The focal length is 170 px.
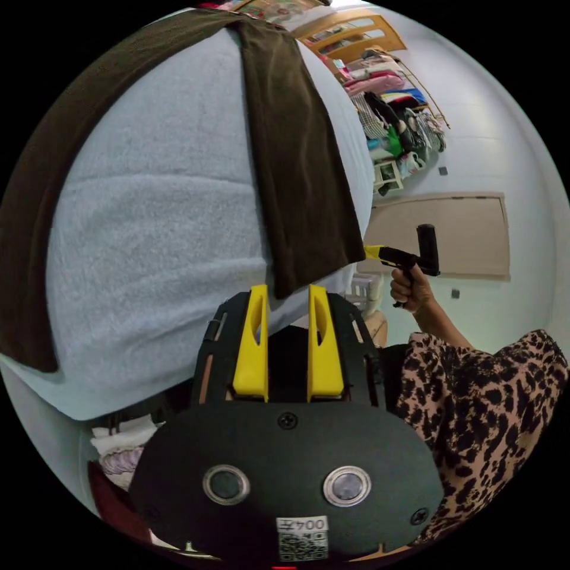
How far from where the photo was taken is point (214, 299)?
15.0 centimetres

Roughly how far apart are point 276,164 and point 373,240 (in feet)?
8.06

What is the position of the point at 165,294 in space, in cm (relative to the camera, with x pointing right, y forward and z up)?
(-9.8, 11.4, -0.4)

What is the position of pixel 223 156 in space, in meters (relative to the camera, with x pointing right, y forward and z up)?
(-0.070, 0.140, 0.145)

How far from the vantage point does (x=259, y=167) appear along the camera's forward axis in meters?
0.17

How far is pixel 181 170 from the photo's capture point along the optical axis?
0.368 feet

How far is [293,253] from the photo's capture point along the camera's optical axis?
0.21 metres

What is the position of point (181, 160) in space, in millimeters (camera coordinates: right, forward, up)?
(-100, 110, 122)

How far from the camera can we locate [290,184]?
0.663 ft

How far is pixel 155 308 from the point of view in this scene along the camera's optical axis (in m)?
0.11

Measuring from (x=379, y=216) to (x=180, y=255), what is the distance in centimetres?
259.7

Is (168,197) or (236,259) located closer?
(168,197)

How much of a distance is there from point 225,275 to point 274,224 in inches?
3.26

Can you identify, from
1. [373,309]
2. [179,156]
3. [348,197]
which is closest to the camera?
[179,156]

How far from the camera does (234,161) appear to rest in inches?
5.92

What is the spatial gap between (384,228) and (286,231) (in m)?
2.44

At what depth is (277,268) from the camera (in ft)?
0.65

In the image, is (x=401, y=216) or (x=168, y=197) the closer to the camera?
(x=168, y=197)

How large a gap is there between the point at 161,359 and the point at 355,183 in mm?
518

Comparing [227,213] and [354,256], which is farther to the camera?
[354,256]

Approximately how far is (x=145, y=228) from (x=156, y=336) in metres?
0.09

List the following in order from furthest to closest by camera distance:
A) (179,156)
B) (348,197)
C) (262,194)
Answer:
1. (348,197)
2. (262,194)
3. (179,156)

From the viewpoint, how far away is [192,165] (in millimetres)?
119
